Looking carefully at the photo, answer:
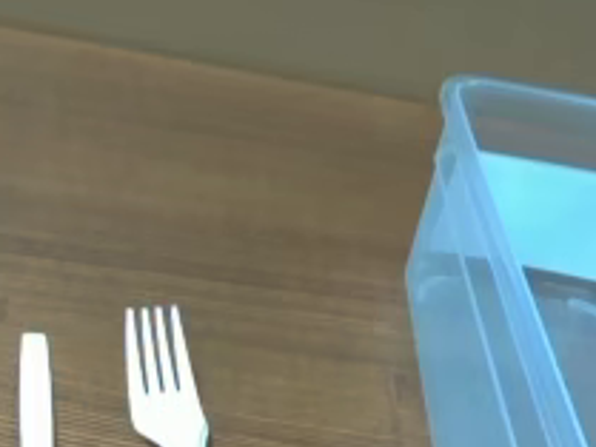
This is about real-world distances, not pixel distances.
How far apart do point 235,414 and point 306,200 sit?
170 millimetres

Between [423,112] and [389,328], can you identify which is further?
[423,112]

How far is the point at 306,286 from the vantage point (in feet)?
1.413

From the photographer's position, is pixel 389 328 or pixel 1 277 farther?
pixel 389 328

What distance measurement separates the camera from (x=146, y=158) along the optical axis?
1.630 ft

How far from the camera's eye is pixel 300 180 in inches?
20.18

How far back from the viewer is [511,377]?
273mm

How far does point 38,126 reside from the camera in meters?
0.498

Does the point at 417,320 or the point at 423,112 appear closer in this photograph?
the point at 417,320

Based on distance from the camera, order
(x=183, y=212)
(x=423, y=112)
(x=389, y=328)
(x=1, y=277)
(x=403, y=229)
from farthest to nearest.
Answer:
(x=423, y=112), (x=403, y=229), (x=183, y=212), (x=389, y=328), (x=1, y=277)

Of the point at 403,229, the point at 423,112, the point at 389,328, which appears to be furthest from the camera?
the point at 423,112

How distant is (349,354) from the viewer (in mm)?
396

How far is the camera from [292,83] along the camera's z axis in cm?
61.8

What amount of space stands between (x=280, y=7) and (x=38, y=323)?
31.4 centimetres

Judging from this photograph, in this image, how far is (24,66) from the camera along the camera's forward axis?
1.833 feet

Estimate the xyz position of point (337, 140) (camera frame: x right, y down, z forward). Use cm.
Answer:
(2.2, -5.0, 56.3)

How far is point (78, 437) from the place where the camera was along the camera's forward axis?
0.323 metres

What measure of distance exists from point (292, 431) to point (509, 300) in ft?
0.372

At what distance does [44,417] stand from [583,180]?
0.866ft

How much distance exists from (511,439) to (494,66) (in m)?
0.408

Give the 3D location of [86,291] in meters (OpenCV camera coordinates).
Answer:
(-0.091, 0.029, 0.390)

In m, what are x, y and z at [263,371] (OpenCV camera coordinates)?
(-0.015, 0.059, 0.375)

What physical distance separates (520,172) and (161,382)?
19.3cm
